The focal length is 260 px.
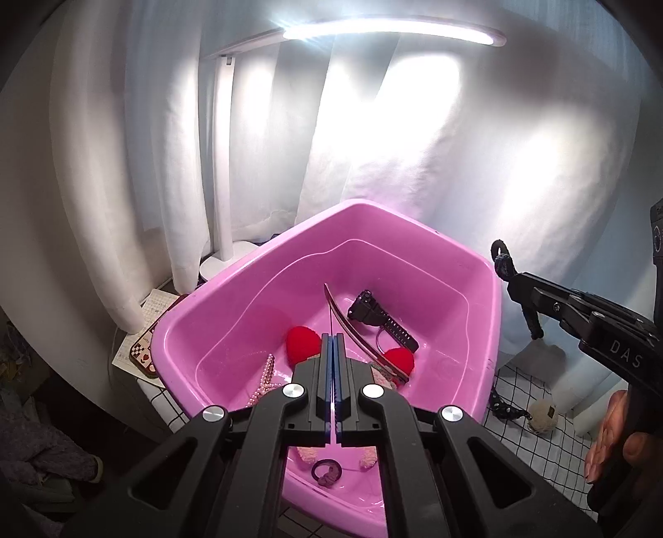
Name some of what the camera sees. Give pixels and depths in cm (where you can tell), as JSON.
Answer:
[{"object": "pink tub", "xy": [477, 265], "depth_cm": 32.1}, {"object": "thin hair clip", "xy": [331, 327]}]

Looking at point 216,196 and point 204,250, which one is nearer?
point 216,196

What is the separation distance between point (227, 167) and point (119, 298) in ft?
0.89

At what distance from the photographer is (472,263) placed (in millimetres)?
326

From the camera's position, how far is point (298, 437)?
6.6 cm

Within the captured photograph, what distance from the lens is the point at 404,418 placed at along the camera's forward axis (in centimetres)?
6.3

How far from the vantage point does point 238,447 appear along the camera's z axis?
0.06 meters

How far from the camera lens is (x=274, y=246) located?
0.861ft

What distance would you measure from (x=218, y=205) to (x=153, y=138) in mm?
175

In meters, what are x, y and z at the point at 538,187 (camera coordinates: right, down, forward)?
(0.270, -0.117, 0.235)

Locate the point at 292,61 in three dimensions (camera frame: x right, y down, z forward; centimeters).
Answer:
(-6.9, -38.1, 32.4)

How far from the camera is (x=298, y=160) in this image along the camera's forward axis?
47.3 cm

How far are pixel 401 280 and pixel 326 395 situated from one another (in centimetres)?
35.0

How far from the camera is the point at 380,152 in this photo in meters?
0.32

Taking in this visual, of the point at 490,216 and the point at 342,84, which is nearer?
the point at 342,84

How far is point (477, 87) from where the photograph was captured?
229mm

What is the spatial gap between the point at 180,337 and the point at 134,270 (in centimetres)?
28.5

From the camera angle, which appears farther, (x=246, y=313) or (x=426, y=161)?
(x=426, y=161)
